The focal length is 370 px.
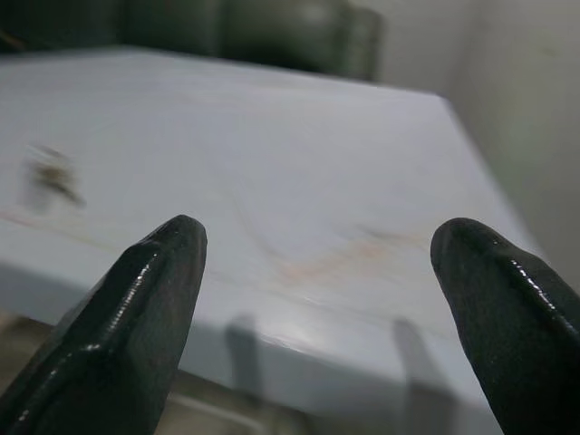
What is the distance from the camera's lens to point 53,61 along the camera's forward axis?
0.777m

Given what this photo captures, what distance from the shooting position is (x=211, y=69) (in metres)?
0.904

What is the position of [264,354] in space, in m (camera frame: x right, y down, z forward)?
(-0.012, 0.065, 0.171)

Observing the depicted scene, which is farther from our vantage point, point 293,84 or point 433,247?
point 293,84

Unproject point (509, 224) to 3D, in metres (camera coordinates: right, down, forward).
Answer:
(0.170, 0.008, 0.285)

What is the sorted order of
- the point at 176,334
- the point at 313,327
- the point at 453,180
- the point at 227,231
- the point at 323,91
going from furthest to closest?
1. the point at 323,91
2. the point at 453,180
3. the point at 227,231
4. the point at 313,327
5. the point at 176,334

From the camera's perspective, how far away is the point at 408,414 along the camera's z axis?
0.529 feet

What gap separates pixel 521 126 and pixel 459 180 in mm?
595

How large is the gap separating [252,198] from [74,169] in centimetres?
14.3

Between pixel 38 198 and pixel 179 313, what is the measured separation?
22.6cm

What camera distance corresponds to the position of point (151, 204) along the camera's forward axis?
0.258 metres

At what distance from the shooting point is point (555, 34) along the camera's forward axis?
787 mm

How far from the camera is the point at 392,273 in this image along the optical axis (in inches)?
8.22

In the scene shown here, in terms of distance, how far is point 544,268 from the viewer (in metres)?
0.069

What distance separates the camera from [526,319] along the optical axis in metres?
0.065

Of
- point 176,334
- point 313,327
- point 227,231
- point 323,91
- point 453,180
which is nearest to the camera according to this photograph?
point 176,334

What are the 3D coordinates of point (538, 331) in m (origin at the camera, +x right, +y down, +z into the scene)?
(0.042, 0.020, 0.062)

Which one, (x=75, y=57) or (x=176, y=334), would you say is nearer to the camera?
(x=176, y=334)

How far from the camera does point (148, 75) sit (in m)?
0.773

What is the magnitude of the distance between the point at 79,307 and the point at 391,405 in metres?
0.146

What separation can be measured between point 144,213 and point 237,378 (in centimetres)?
12.6

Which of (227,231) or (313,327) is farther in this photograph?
(227,231)
